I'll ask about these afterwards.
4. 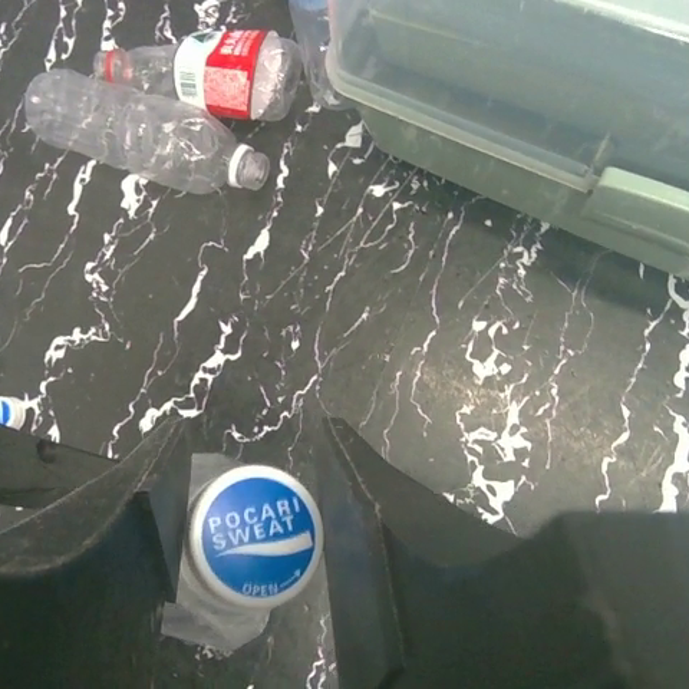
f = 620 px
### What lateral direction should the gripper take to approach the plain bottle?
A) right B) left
B) left

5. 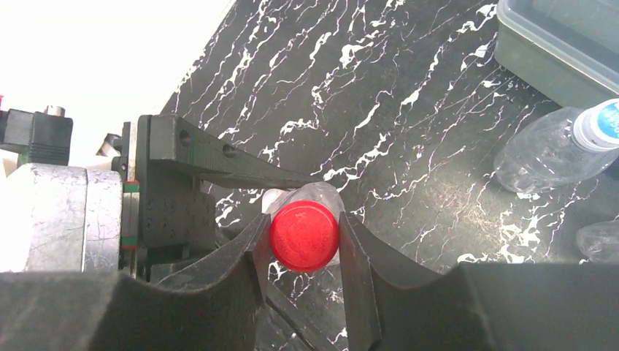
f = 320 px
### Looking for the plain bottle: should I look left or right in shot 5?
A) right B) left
A) right

